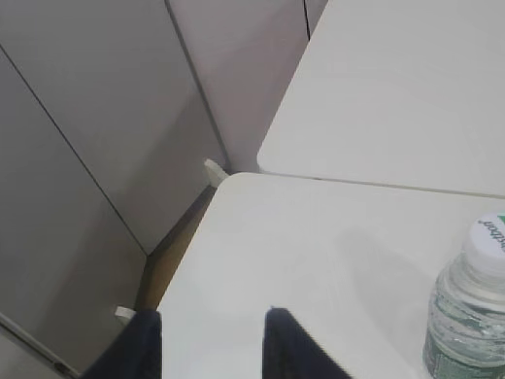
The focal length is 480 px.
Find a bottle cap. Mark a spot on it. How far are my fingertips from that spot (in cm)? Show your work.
Where the fingertips would meet: at (211, 342), depth ≈ 12.0 cm
Bottle cap: at (488, 247), depth ≈ 24.3 cm
Forward = object depth - fingertip depth = 24.3 - 12.0 = 12.3 cm
Right of the fingertips ≈ 14.1 cm
Down from the fingertips ≈ -1.6 cm
Total distance = √(forward² + right² + down²) = √(12.3² + 14.1² + (-1.6)²) = 18.8 cm
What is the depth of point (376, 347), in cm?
40.4
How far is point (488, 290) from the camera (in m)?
0.260
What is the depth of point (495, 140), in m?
0.504
